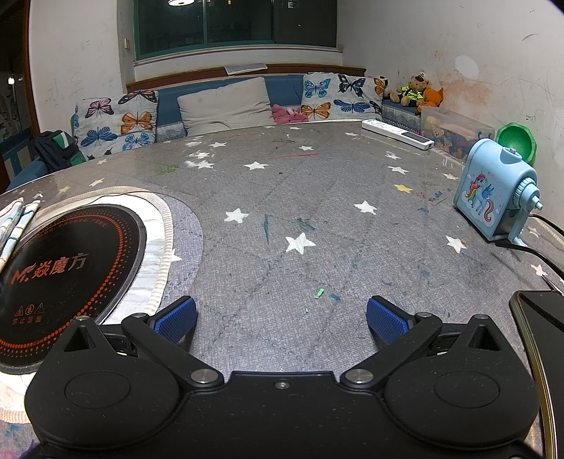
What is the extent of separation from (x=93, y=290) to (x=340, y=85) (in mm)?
1931

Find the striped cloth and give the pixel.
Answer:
(16, 222)

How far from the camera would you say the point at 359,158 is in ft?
1.182

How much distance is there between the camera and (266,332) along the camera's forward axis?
14.4 cm

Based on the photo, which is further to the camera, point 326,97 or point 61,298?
point 326,97

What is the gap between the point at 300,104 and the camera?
5.611ft

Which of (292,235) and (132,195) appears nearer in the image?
(292,235)

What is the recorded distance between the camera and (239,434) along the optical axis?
39mm

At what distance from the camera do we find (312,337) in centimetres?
14.1

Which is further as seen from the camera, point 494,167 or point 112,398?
point 494,167

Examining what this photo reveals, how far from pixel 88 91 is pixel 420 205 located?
216.2cm

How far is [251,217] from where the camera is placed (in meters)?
0.239

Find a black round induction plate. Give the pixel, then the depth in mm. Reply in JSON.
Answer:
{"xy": [67, 261], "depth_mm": 192}

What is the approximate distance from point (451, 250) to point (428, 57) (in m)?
1.889

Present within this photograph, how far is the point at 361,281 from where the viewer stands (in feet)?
0.572

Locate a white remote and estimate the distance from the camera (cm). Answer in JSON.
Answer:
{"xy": [398, 133], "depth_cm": 44.1}

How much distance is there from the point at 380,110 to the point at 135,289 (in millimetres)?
1966

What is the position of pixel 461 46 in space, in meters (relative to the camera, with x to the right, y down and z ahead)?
(1.102, -1.172, 1.007)

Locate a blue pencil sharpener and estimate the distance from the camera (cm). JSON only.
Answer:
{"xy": [494, 190], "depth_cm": 18.6}

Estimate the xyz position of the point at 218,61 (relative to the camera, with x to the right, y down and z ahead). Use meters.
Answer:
(-0.578, -1.562, 1.930)

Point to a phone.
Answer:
[543,324]

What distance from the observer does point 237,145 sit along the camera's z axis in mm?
401
